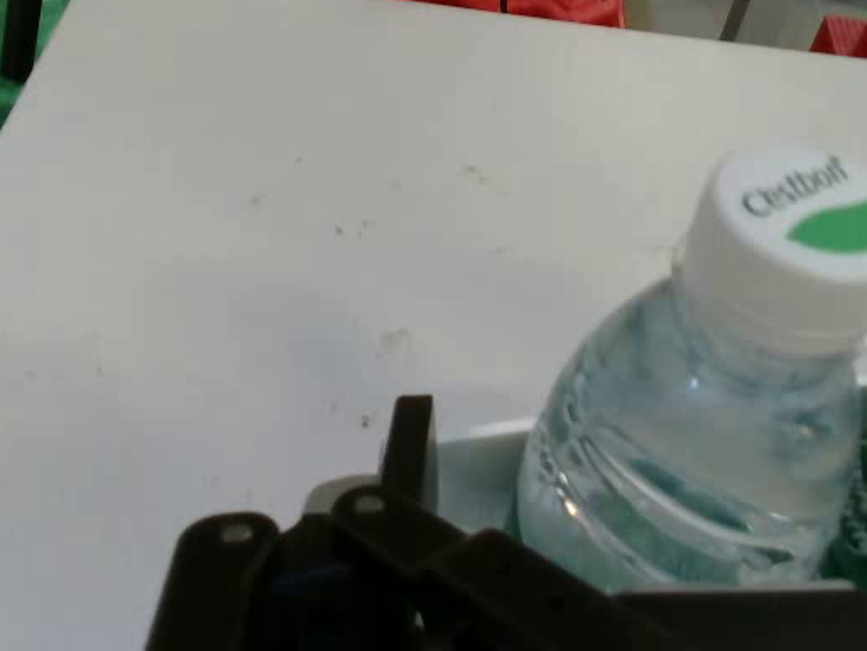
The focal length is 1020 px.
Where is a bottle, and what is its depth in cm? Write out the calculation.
Pixel: (690, 455)
Edge pixels: (588, 337), (858, 410)
Size in the image = sqrt((858 - 588)**2 + (410 - 337)**2) = 280 px
Real size ~ 4.8 cm
Depth = focal length * real size / size in the image = 1020 * 4.8 / 280 = 17.5 cm
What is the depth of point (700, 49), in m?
0.532
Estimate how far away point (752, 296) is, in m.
0.152
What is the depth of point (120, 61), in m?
0.461
